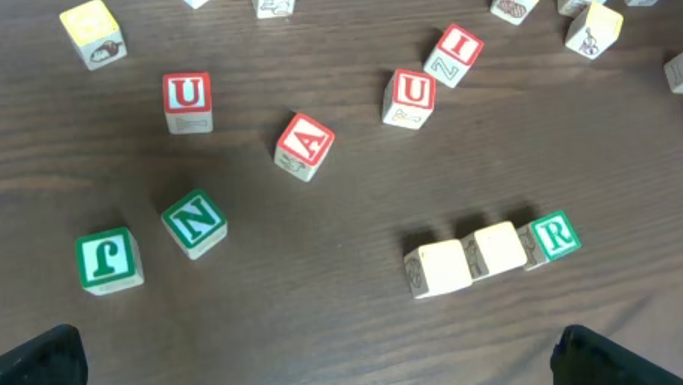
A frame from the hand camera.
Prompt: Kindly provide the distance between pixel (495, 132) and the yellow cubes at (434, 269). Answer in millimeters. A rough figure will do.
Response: 142

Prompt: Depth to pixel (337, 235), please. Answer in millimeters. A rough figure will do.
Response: 331

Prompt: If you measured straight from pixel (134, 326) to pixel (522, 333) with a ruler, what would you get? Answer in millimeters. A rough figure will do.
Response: 253

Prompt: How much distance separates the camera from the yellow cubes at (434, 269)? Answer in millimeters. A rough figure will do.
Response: 305

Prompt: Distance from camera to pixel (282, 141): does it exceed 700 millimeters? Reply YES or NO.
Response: NO

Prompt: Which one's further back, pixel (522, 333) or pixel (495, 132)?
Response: pixel (495, 132)

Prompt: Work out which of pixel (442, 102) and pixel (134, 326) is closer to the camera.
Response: pixel (134, 326)

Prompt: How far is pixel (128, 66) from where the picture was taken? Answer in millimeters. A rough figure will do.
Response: 340

